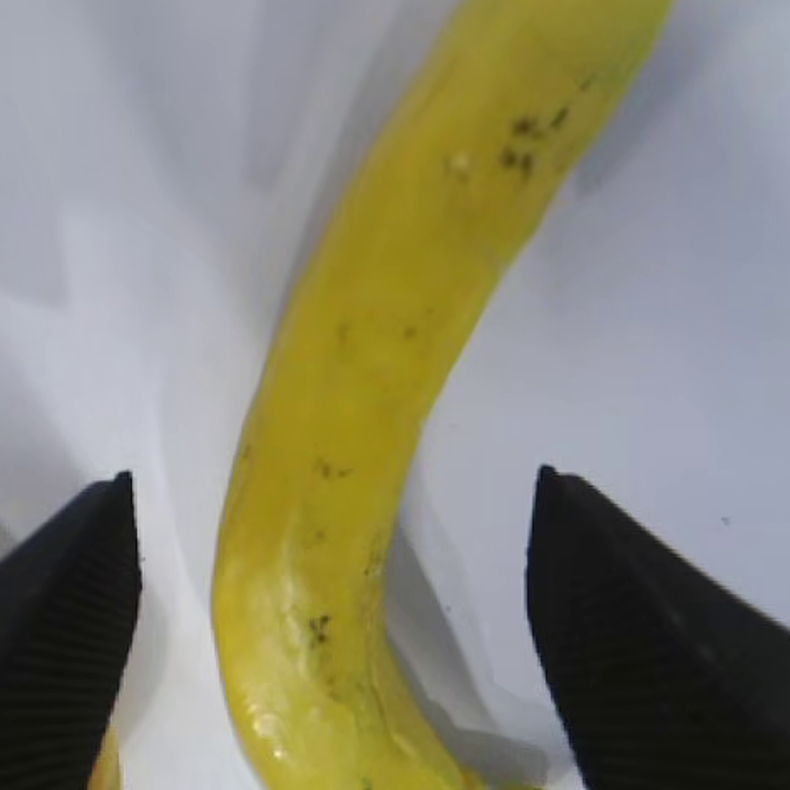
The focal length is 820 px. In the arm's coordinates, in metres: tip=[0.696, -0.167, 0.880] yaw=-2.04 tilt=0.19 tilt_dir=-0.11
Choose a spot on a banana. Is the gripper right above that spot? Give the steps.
Banana: pixel (531, 66)
Where the gripper would land: (333, 488)
Error right in the picture ~ 0.030 m
Error up in the picture ~ 0.067 m
Picture right, in the arm's axes = (cos(yaw), sin(yaw)) = (cos(-2.04), sin(-2.04)) = (-0.452, -0.892)
Picture up, in the arm's axes = (-sin(yaw), cos(yaw)) = (0.892, -0.452)
Move = error right * picture right + error up * picture up = 0.030 * (-0.452, -0.892) + 0.067 * (0.892, -0.452) = (0.046, -0.057) m
Target = tip + move = (0.696, -0.167) + (0.046, -0.057) = (0.742, -0.224) m
Length of the move = sqrt(0.046**2 + (-0.057)**2) = 0.073 m
Lined up (within 0.02 m)? 0.073 >= 0.02, so no
